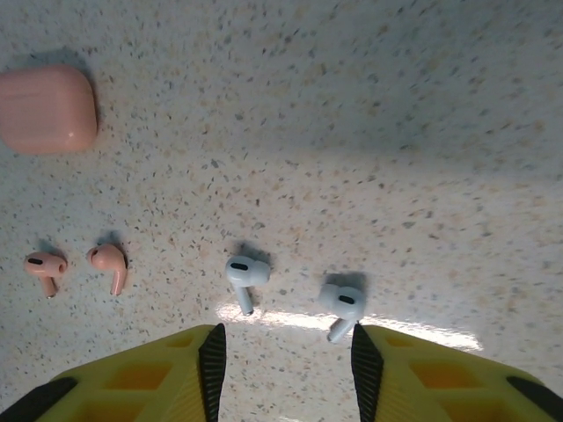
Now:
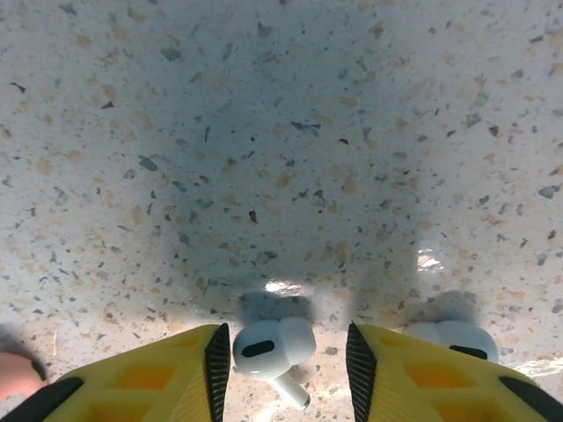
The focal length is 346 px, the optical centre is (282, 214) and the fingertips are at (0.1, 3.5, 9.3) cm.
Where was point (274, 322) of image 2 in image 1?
[252, 260]
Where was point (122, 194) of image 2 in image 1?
[198, 175]
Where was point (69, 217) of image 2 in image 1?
[169, 181]
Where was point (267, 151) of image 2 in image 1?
[271, 171]
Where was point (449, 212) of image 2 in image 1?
[356, 223]
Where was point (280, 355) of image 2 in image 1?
[247, 276]
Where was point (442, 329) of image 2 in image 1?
[342, 290]
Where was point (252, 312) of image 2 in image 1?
[245, 255]
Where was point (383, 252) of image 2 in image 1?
[319, 238]
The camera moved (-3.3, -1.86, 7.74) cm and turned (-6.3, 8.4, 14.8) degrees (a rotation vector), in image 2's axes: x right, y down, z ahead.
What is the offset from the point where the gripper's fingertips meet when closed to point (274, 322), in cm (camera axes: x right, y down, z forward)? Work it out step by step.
In image 1: (252, 260)
Lens distortion: small
With the camera's turn undone = (252, 260) rotated by (6.3, -8.4, -14.8) degrees = (209, 235)
Shift in y = 235 - 322 = -87 px
Pixels from centre = 235 - 214 = 21 px
Depth = (focal length · move down - pixels from centre · move ahead) / shift = (346 · (-1.86) - 21 · 7.74) / (-87) = (-643.56 - 162.54) / (-87) = -806.1 / (-87) = 9.3 cm
Right of the camera = (x - centre x) · depth / focal length = (274 - 282) · 9.3 / 346 = -0.2 cm
Down from the camera = (y - centre y) · depth / focal length = (322 - 214) · 9.3 / 346 = 2.9 cm
Offset = (right, down, depth) - fingertips = (-0.2, 2.9, 9.3) - (0.1, 3.5, 9.3) = (-0.3, -0.6, 0.0) cm
Is that point where the fingertips would close? yes
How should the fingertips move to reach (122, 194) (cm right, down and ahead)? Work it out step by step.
In image 1: (198, 175)
Lens distortion: small, but the point shifts too little to triangulate reliably
Estimated depth ≈ 8.9 cm
Right of the camera = (x - centre x) · depth / focal length = (122 - 282) · 8.9 / 346 = -4.1 cm
Down from the camera = (y - centre y) · depth / focal length = (194 - 214) · 8.9 / 346 = -0.5 cm
Offset = (right, down, depth) - fingertips = (-4.1, -0.5, 8.9) - (0.1, 3.5, 9.3) = (-4.2, -4.0, -0.4) cm
Is that point where the fingertips would close? no
